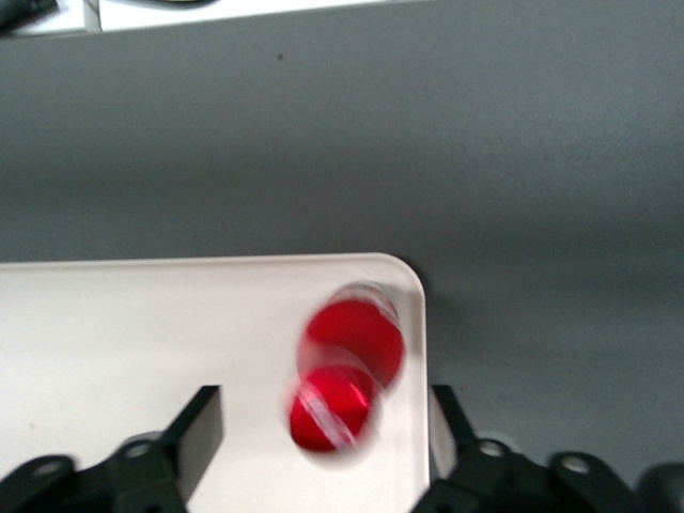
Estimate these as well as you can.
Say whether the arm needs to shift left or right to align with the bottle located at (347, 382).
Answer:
Right
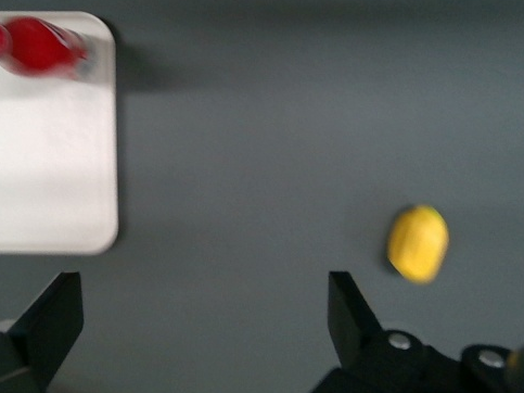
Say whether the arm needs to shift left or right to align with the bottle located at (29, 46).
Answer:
Left
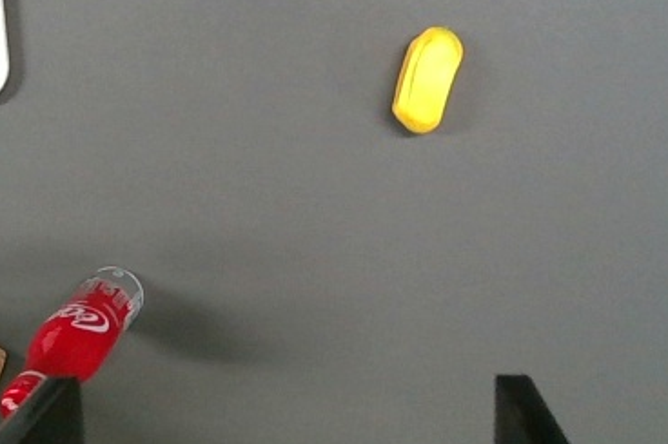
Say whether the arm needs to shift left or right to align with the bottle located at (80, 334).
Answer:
Left
